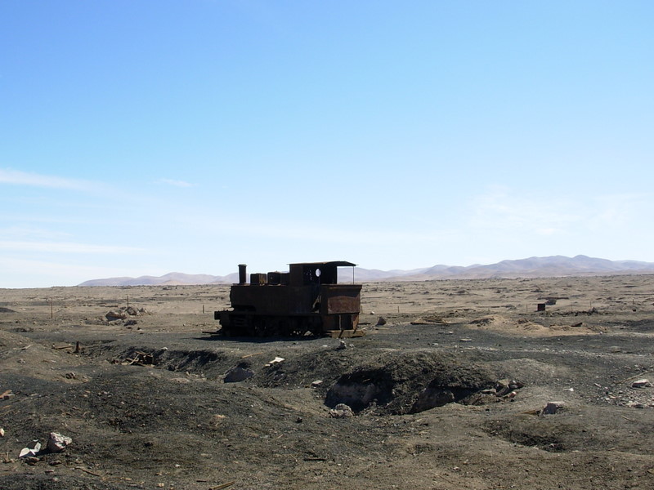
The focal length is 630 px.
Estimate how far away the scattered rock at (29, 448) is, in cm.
982.8
